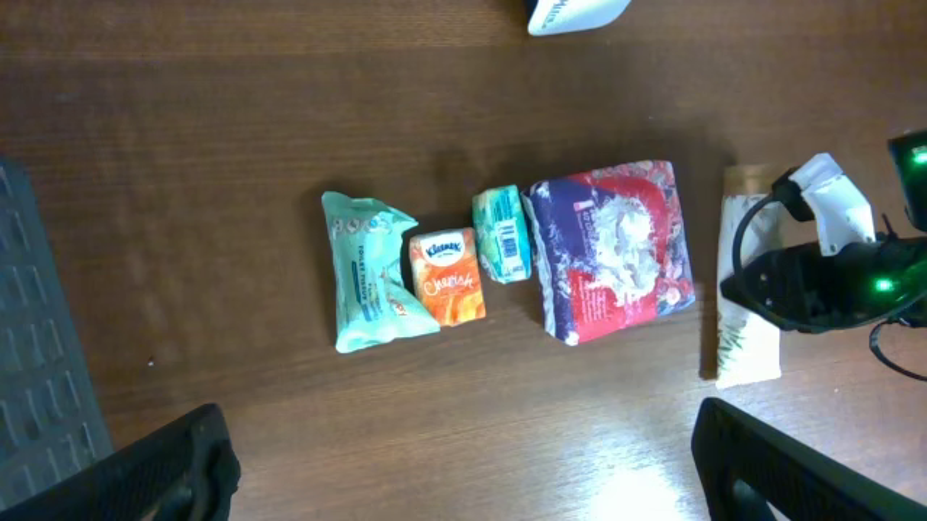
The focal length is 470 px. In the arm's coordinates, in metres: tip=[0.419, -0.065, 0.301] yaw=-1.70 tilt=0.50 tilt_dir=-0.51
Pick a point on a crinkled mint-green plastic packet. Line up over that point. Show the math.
Crinkled mint-green plastic packet: pixel (381, 316)
Spot straight below the gripper: (393, 307)
Error right in the picture ≈ -0.008 m
Error up in the picture ≈ -0.006 m
Picture right, in the arm's axes = (cos(yaw), sin(yaw)) = (cos(-1.70), sin(-1.70)) = (-0.129, -0.992)
Picture up, in the arm's axes = (-sin(yaw), cos(yaw)) = (0.992, -0.129)
Move = error right × picture right + error up × picture up = -0.008 × (-0.129, -0.992) + (-0.006) × (0.992, -0.129) = (-0.005, 0.009) m
Target = tip + move = (0.419, -0.065) + (-0.005, 0.009) = (0.414, -0.056) m
Length of the move = √((-0.005)² + 0.009²) = 0.010 m
Lined up before the move (within 0.02 m)? 0.010 < 0.02, so yes
